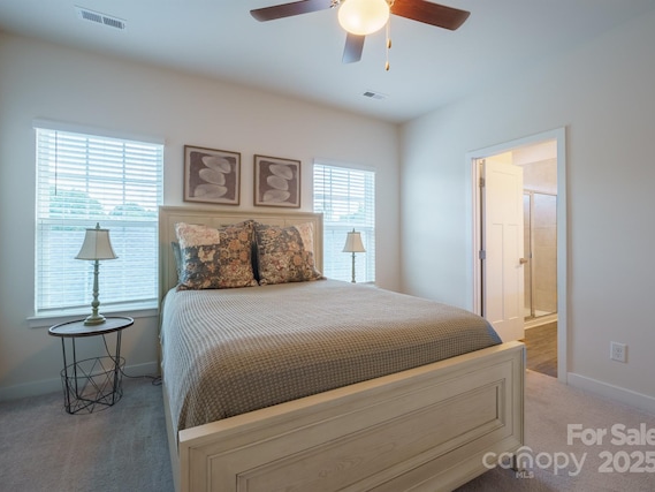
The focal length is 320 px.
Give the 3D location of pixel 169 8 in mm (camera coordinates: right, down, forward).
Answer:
(-1030, -1543, 2040)

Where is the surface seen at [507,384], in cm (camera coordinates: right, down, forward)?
(85, 65, 153)

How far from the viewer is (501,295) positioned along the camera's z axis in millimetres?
3502

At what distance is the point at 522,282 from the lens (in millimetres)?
3727

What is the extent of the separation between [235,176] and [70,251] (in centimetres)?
147

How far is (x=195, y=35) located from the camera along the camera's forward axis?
231 centimetres

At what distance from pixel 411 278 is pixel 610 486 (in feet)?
8.71

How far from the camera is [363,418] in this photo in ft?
3.66

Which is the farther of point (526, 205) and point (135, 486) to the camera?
point (526, 205)

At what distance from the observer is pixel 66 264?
2.44 metres

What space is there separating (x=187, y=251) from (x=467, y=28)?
2573 mm

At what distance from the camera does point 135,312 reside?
262cm

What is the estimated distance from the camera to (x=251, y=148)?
3163 millimetres

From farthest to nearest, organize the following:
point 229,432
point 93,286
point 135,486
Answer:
point 93,286 → point 135,486 → point 229,432

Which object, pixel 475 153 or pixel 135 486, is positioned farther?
pixel 475 153

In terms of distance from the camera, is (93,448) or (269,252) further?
(269,252)

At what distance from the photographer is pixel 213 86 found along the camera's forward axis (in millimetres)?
2978

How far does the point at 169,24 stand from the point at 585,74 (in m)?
3.09

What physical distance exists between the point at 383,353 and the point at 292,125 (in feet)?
9.24

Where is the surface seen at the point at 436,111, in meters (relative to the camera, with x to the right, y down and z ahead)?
(1.25, -1.55, 3.71)

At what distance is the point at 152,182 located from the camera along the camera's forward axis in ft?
9.03

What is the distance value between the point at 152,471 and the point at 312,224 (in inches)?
92.7

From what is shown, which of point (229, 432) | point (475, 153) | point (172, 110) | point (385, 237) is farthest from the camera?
point (385, 237)
